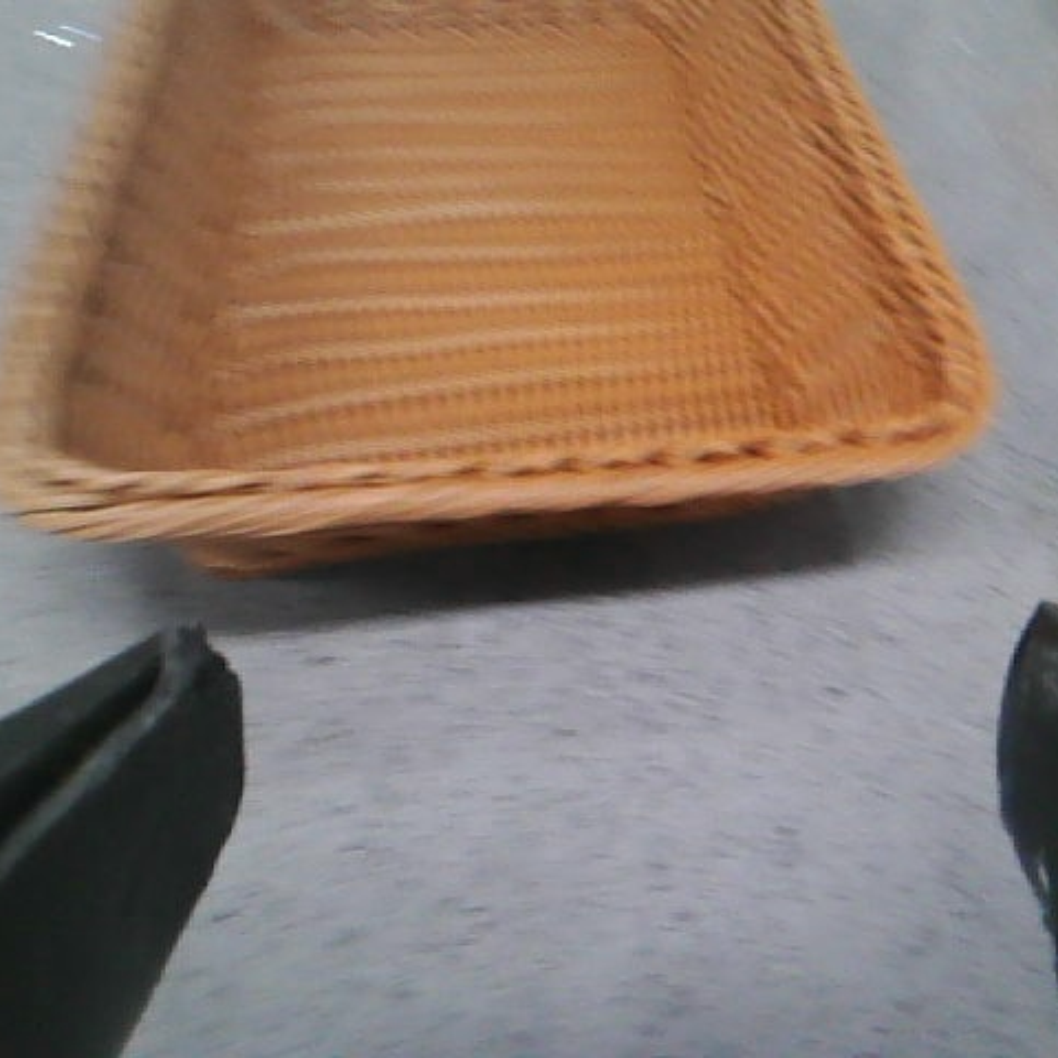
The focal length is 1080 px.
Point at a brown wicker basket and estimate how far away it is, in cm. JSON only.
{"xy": [397, 274], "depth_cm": 36.4}
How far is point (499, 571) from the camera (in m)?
0.30
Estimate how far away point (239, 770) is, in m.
0.10
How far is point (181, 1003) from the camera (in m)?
0.23
